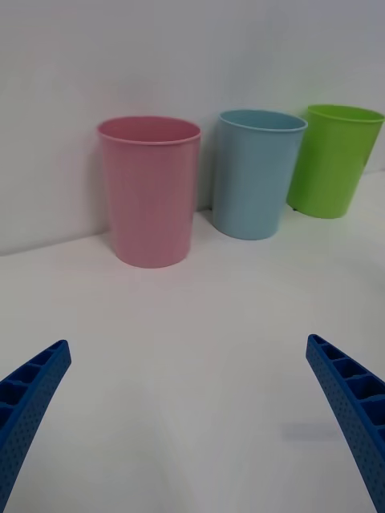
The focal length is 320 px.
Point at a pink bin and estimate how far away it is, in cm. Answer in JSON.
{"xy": [150, 177], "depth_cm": 45.9}
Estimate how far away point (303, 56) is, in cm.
64.7
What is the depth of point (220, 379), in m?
0.380
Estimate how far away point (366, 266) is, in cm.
58.3
